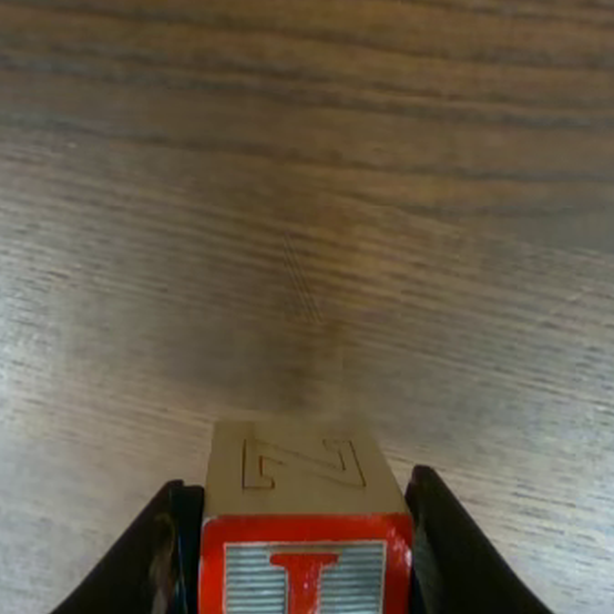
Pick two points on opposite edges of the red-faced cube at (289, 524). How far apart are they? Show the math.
True size ≈ 2.8 cm
Opposite edges: (204, 524), (410, 524)
Apparent size = 410 - 204 = 206 px
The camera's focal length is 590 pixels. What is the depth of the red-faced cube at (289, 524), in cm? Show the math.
Depth = focal length × true size / apparent size = 590 × 2.8 / 206 = 8.0 cm
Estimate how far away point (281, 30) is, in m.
0.099
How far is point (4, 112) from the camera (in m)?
0.113
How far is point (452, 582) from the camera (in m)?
0.067
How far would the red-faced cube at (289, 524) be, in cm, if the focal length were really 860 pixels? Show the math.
Depth = focal length × true size / apparent size = 860 × 2.8 / 206 = 11.7 cm
